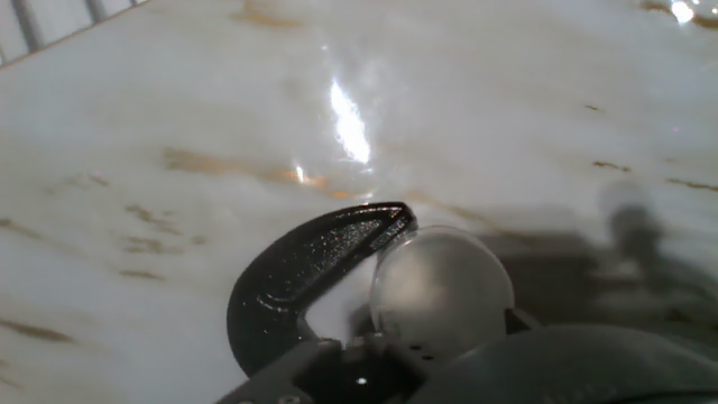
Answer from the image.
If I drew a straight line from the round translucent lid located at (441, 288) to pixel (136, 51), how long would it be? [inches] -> 9.3
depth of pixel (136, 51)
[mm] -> 313
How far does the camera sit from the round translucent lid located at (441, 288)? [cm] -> 22.2
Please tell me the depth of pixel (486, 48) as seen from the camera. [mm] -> 306
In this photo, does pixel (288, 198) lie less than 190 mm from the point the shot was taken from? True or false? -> false
